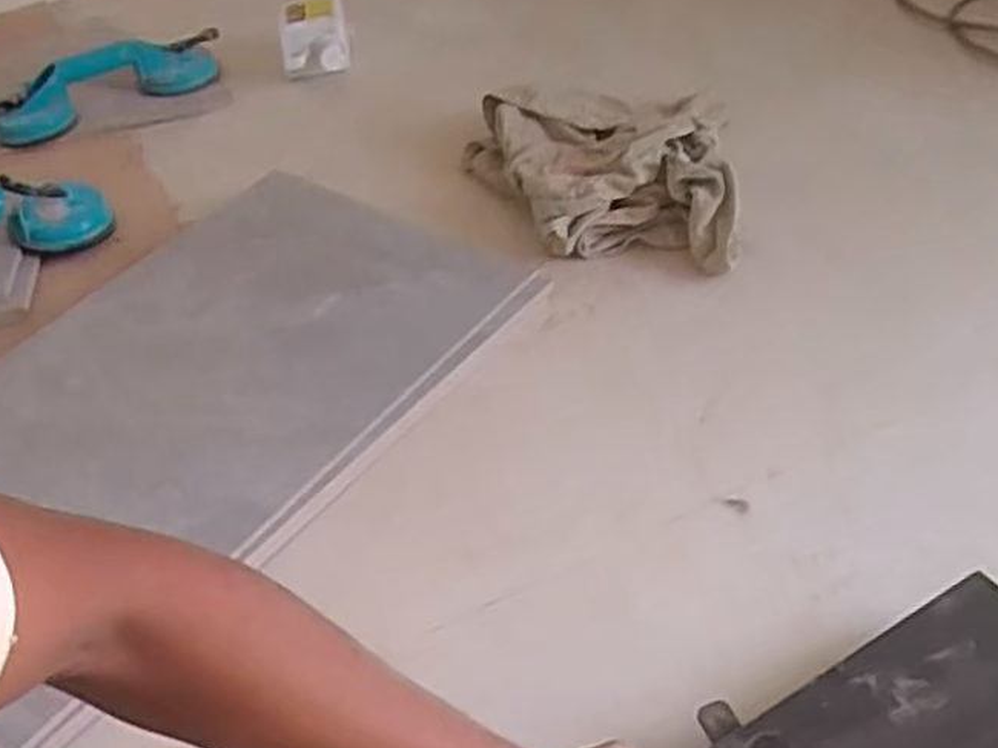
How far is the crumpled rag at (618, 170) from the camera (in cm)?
102.6
